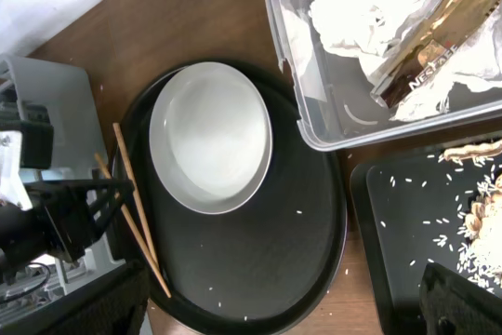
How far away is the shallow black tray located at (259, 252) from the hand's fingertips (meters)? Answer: The shallow black tray located at (259, 252) is 0.294 meters away.
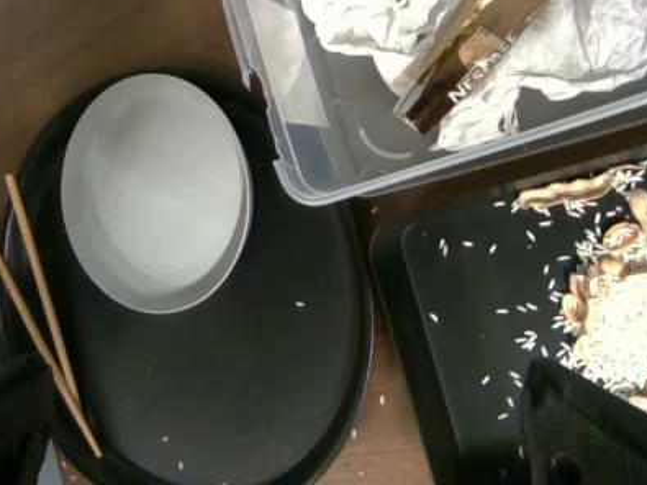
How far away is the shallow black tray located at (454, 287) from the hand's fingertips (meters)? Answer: The shallow black tray located at (454, 287) is 0.264 meters away.
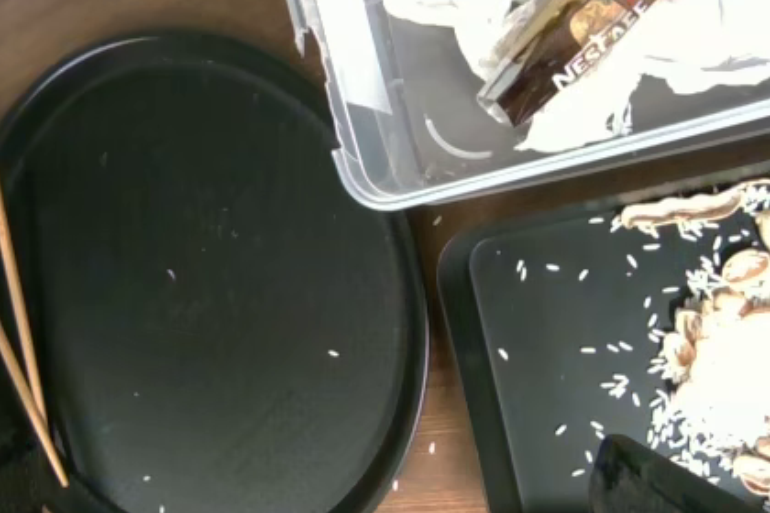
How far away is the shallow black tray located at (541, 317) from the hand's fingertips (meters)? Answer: The shallow black tray located at (541, 317) is 0.242 meters away.
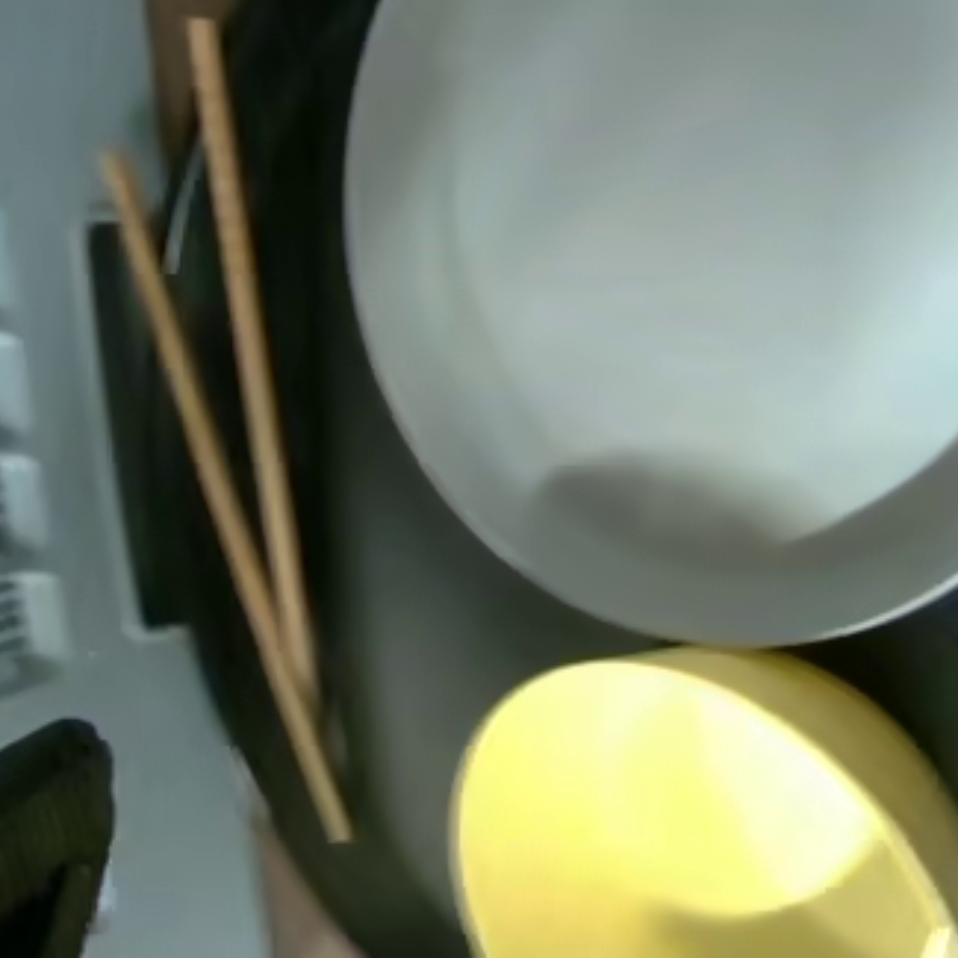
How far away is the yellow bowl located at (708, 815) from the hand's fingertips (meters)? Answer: The yellow bowl located at (708, 815) is 0.160 meters away.
